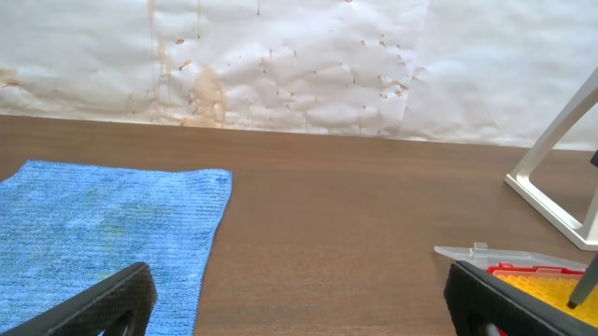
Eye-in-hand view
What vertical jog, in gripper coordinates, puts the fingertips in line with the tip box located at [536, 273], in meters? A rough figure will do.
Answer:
0.13 meters down
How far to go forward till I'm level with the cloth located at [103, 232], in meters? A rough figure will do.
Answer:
Approx. 0.18 meters
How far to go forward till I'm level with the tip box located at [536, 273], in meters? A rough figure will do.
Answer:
Approx. 0.14 meters
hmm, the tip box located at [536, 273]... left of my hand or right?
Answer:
Right
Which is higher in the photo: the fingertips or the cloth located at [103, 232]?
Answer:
The cloth located at [103, 232]
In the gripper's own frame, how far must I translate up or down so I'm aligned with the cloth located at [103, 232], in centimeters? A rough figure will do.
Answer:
14 centimeters down
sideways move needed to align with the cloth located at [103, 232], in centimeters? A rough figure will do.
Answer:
22 centimeters to the left
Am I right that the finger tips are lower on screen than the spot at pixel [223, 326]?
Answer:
No
